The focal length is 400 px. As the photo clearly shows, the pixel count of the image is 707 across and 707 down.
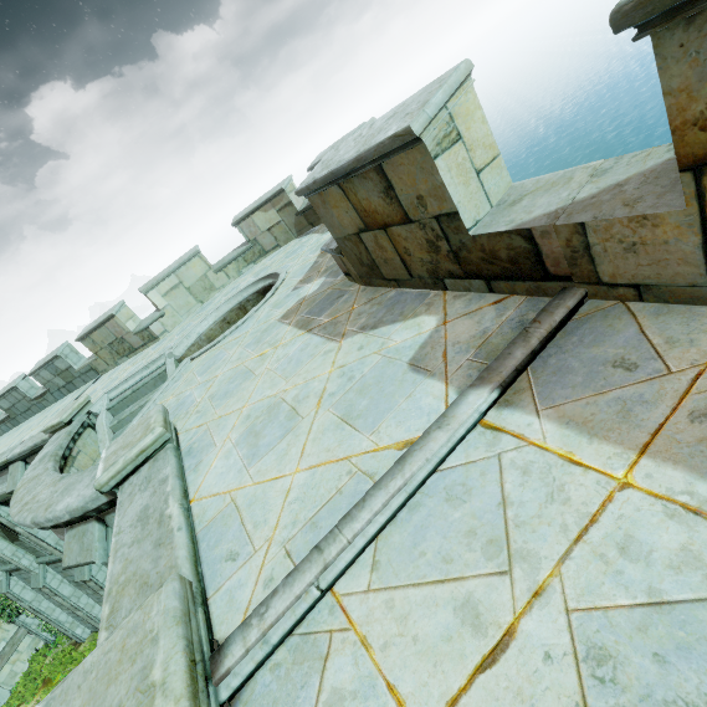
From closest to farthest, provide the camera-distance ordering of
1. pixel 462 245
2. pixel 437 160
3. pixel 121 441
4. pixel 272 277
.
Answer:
pixel 437 160 → pixel 462 245 → pixel 121 441 → pixel 272 277

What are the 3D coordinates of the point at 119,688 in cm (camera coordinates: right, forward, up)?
(-107, 178, -153)

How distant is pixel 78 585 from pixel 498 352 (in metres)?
21.4

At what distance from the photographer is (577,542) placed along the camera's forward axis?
1.58 metres

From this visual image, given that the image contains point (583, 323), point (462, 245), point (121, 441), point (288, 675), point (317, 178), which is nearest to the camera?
point (288, 675)

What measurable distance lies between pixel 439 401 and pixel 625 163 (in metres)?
1.79

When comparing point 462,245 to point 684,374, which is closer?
point 684,374

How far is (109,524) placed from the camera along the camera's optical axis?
5.25 meters

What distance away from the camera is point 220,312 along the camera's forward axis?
1070cm

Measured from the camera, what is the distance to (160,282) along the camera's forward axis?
40.4 feet

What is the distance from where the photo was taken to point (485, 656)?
57.5 inches

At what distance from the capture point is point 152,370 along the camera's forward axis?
388 inches

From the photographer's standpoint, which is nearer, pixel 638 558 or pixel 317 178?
pixel 638 558

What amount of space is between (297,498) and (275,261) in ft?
31.0

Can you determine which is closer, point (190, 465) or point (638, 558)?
point (638, 558)

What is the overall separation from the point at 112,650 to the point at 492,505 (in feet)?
6.79

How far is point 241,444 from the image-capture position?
3851 mm

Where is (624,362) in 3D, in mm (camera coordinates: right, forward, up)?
(1417, 2110, -44)

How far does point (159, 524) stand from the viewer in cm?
321

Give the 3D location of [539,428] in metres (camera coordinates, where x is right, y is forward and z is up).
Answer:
(0.97, 2.09, -0.39)

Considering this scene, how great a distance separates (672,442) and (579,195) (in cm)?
155

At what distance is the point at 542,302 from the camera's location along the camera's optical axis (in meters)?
2.89

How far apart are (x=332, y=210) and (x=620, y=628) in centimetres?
421
